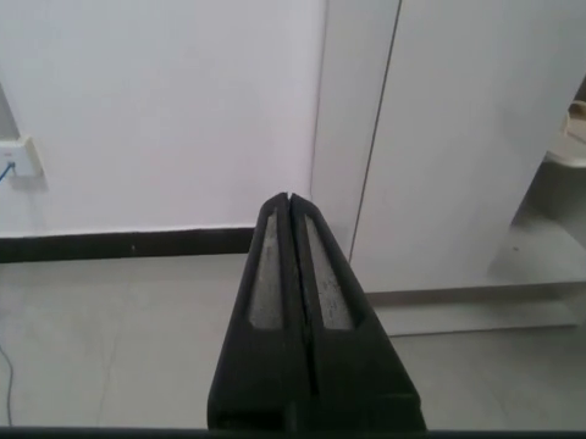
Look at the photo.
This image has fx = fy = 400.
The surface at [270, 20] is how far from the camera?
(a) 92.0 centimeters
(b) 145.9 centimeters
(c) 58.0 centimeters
c

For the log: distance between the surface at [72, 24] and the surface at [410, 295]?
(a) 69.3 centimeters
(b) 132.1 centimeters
a

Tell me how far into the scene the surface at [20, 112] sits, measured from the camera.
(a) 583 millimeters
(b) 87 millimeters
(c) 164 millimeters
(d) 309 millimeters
a

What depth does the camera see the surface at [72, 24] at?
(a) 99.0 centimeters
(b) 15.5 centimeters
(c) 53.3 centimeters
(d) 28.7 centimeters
c

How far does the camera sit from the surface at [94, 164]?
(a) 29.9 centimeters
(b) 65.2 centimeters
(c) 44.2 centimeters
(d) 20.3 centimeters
b

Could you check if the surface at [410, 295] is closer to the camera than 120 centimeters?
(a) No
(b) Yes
b

